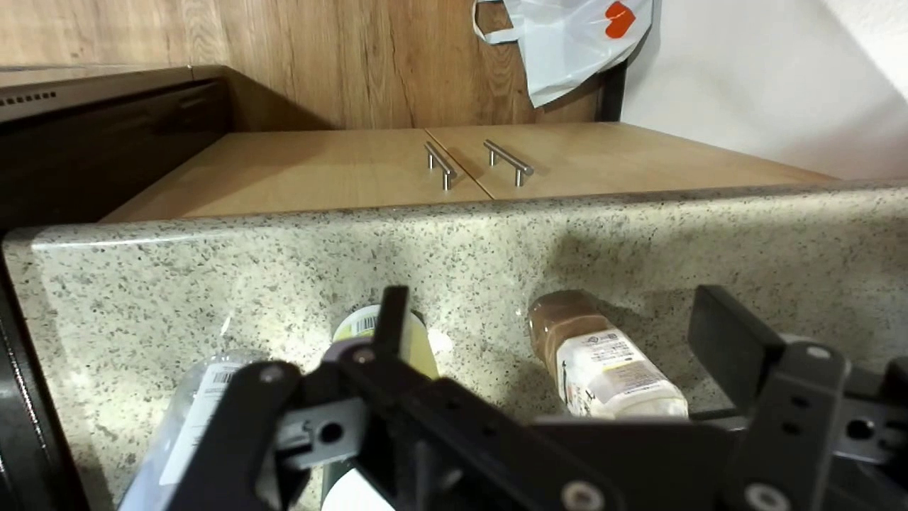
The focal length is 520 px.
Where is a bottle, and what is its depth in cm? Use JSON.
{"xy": [613, 384], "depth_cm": 34.0}
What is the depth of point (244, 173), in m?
0.711
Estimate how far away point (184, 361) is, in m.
0.425
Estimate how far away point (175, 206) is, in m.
0.550
